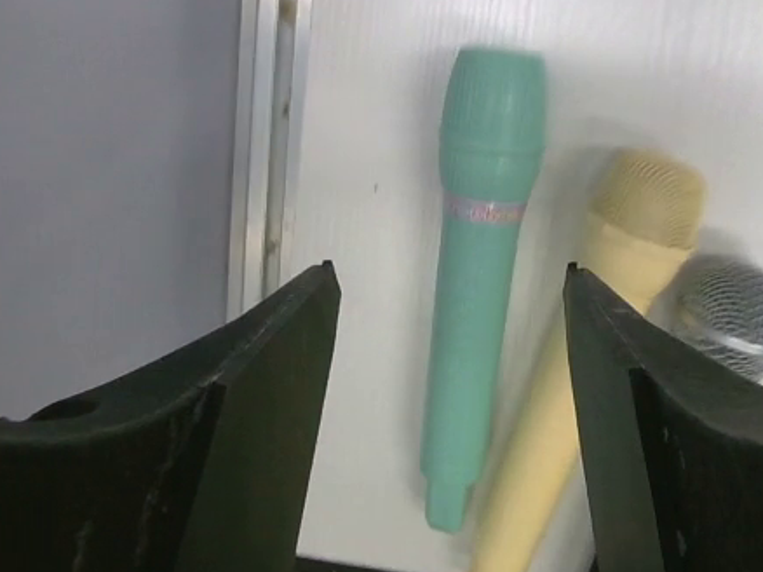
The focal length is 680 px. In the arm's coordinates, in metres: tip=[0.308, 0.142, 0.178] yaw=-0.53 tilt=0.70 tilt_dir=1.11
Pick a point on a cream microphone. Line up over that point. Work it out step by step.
Cream microphone: at (647, 206)
Where the gripper would land: (484, 187)
Error right in the image ~ 0.065 m
Error up in the image ~ -0.006 m
Image right, in the arm's axes = (cos(yaw), sin(yaw)) = (cos(-0.53), sin(-0.53)) = (0.863, -0.506)
Image up, in the arm's axes = (-sin(yaw), cos(yaw)) = (0.506, 0.863)
Move = error right * image right + error up * image up = 0.065 * (0.863, -0.506) + (-0.006) * (0.506, 0.863) = (0.053, -0.038) m
Goal = tip + move = (0.308, 0.142) + (0.053, -0.038) = (0.361, 0.104) m
Distance to move = sqrt(0.053**2 + (-0.038)**2) = 0.065 m
Already lined up (within 0.02 m)? 0.065 >= 0.02, so no
